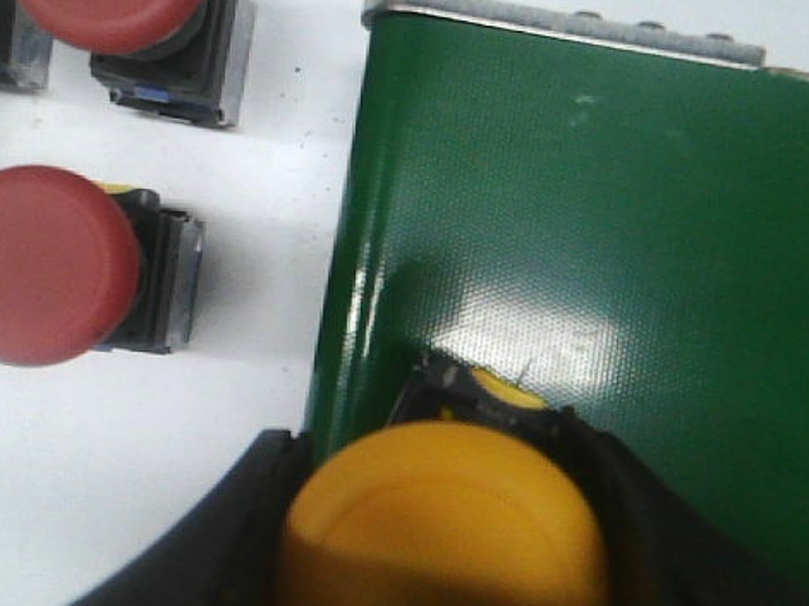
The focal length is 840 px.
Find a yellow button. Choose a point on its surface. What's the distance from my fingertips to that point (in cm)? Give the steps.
Where the fingertips would meet: pixel (429, 537), depth ~ 11.6 cm
Yellow button: pixel (444, 589), depth ~ 9.4 cm
Forward = object depth - fingertip depth = 9.4 - 11.6 = -2.2 cm
Right of the fingertips ~ 0.2 cm
Down from the fingertips ~ 0.0 cm
Distance = sqrt(forward**2 + right**2 + down**2) = sqrt((-2.2)**2 + 0.2**2 + 0.0**2) = 2.2 cm
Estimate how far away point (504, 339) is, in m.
0.169
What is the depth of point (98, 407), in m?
0.233
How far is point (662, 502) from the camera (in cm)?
9.1
